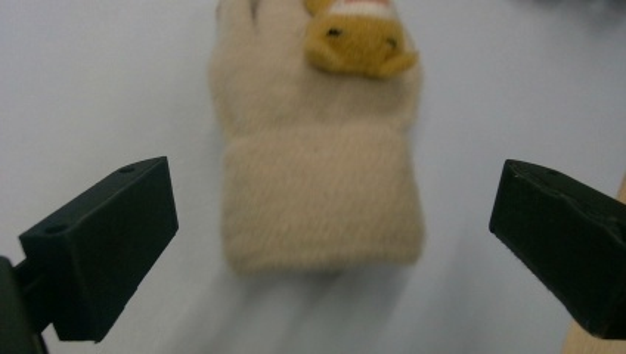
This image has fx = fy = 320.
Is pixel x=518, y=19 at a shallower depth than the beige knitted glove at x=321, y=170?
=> No
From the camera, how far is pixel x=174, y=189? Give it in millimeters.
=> 158 mm
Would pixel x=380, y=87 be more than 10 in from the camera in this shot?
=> No
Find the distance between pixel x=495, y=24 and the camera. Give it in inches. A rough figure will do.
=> 9 in
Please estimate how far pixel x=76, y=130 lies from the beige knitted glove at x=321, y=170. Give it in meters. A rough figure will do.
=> 0.13 m
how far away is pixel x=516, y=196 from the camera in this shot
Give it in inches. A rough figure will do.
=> 3 in
